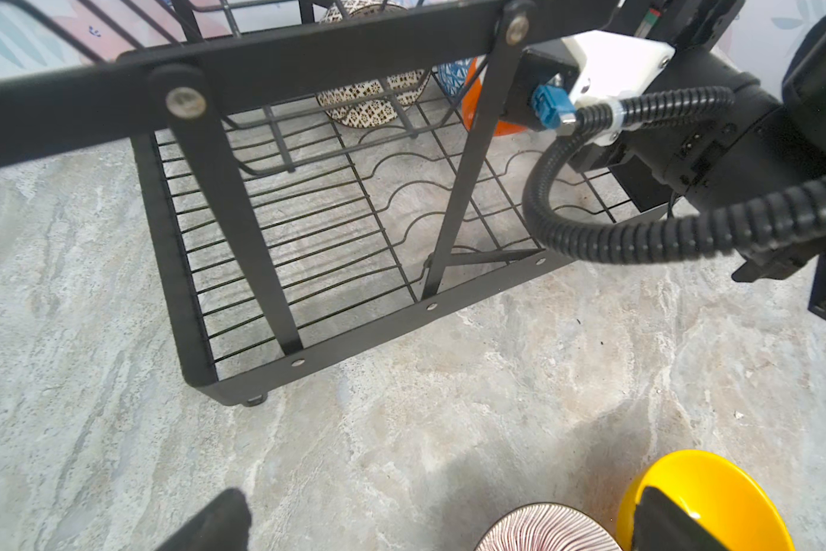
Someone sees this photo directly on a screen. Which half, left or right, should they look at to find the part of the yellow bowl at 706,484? right
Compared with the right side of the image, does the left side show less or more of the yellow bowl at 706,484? less
